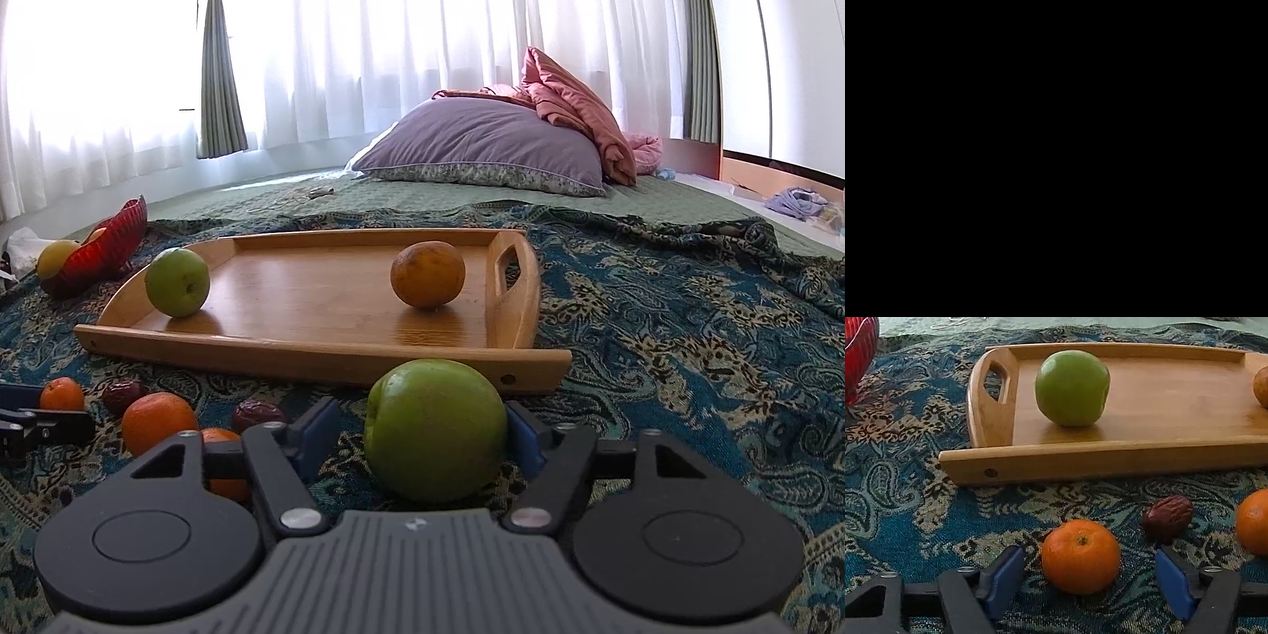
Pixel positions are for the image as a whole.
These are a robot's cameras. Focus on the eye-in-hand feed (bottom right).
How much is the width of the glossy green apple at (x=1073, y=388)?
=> Approx. 0.053 meters
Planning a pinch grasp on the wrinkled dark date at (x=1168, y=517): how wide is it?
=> Approx. 0.030 meters
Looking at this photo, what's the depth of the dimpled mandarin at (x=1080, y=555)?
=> Approx. 0.144 meters
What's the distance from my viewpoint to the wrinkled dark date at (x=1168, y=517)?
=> Approx. 0.174 meters
